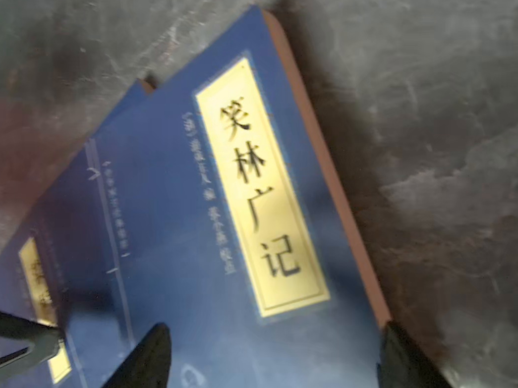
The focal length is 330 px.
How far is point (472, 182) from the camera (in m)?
0.113
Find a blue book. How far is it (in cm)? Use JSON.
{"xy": [191, 228], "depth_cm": 14.8}
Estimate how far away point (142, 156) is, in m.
0.167
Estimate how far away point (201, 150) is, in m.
0.147
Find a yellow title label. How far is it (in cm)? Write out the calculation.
Location: (287, 277)
Edges: (219, 76), (296, 308)
Size in the image = √((296 − 219)² + (308 − 76)²) = 244 px
Physical size ≈ 9.1 cm
Depth = focal length × physical size ÷ size in the image = 330 × 9.1 ÷ 244 = 12.3 cm
